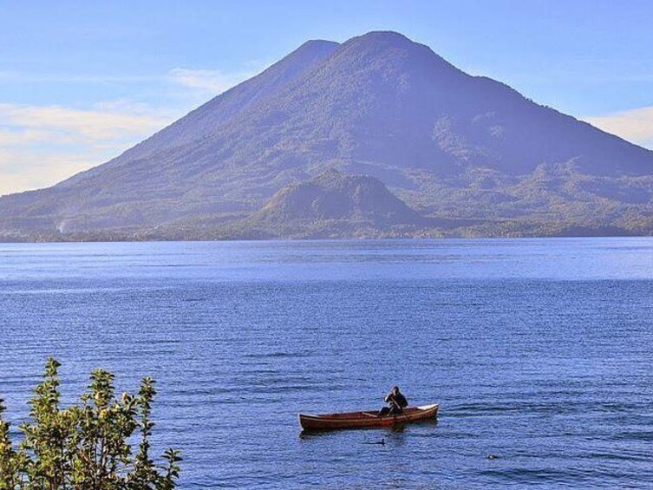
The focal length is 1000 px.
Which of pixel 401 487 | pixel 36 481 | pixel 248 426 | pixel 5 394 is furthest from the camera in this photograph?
pixel 5 394

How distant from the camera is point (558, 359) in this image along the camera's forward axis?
70319 mm

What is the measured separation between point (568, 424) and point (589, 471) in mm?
7835

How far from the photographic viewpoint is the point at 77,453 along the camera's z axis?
21.2 m

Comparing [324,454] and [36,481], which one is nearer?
[36,481]

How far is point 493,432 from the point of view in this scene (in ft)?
155

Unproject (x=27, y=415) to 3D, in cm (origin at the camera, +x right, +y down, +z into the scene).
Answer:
(-1500, 857, 5021)

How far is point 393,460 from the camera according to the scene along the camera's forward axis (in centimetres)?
4394

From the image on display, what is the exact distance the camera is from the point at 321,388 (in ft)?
195

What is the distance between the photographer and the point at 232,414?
5119cm

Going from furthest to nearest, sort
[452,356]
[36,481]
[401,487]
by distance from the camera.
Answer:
[452,356] → [401,487] → [36,481]

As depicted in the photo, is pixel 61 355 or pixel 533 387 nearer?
pixel 533 387

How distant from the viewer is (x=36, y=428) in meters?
20.6

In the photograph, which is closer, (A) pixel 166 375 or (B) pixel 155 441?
(B) pixel 155 441

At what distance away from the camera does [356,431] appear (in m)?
48.9

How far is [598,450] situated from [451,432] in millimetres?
7146

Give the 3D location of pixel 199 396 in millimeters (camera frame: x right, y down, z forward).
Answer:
(-7185, 8556, 56465)

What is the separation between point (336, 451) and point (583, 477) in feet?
36.0

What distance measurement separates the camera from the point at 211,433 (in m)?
46.9

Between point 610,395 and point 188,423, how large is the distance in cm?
2395

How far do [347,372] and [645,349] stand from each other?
82.5 feet

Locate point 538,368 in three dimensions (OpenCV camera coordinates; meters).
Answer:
(14.10, 8.18, 66.51)

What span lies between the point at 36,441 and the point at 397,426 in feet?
101
